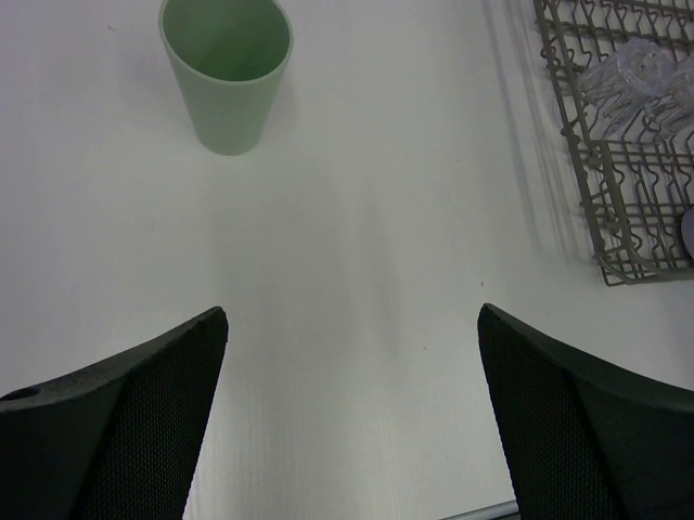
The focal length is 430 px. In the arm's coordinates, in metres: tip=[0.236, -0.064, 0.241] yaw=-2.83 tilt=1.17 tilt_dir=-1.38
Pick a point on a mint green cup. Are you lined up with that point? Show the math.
Mint green cup: at (228, 46)
Going straight down, the gripper lands at: (278, 353)
Error right in the image ~ -0.061 m
Error up in the image ~ 0.239 m
Image right, in the arm's axes = (cos(yaw), sin(yaw)) = (cos(-2.83), sin(-2.83)) = (-0.952, -0.307)
Image up, in the arm's axes = (-sin(yaw), cos(yaw)) = (0.307, -0.952)
Move = error right * image right + error up * image up = -0.061 * (-0.952, -0.307) + 0.239 * (0.307, -0.952) = (0.131, -0.209) m
Goal = tip + move = (0.236, -0.064) + (0.131, -0.209) = (0.367, -0.273) m
Distance to move = sqrt(0.131**2 + (-0.209)**2) = 0.247 m
Lined up (within 0.02 m)? 0.247 >= 0.02, so no
